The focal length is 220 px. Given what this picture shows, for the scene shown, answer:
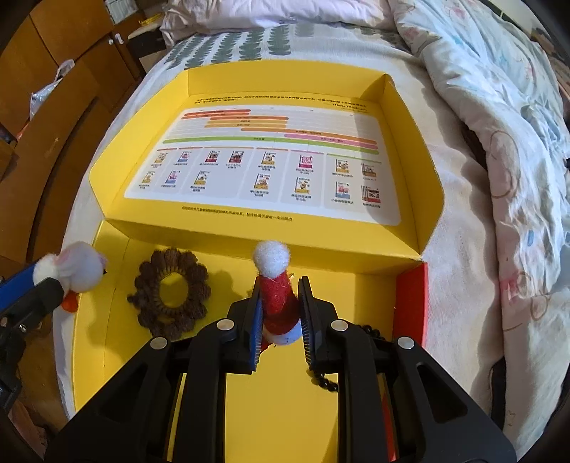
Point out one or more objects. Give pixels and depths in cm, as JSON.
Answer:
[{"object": "red Santa-hat charm", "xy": [276, 303], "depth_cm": 10.0}, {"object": "brown scrunchie", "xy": [169, 296], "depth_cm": 20.4}]

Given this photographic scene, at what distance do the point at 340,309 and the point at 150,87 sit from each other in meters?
0.532

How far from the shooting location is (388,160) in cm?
20.7

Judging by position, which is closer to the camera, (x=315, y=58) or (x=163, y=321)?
(x=163, y=321)

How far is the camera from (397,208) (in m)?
0.176

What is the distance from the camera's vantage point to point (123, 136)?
0.195 m

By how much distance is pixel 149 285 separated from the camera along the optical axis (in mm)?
194

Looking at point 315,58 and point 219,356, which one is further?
point 315,58

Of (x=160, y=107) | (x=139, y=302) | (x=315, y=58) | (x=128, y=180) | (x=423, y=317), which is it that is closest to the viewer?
(x=423, y=317)

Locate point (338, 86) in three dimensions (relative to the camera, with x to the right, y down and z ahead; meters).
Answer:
(0.085, -0.211, 0.271)

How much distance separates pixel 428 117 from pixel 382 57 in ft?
0.671

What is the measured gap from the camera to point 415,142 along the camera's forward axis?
16.6 centimetres

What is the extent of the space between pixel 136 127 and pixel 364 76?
32.4 cm

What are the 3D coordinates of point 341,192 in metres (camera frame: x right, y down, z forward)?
(0.052, -0.032, 0.186)

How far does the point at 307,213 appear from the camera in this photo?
17.7 cm

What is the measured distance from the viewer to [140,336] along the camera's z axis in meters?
0.186

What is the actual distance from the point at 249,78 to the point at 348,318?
34.8 centimetres

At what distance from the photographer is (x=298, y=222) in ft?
0.571
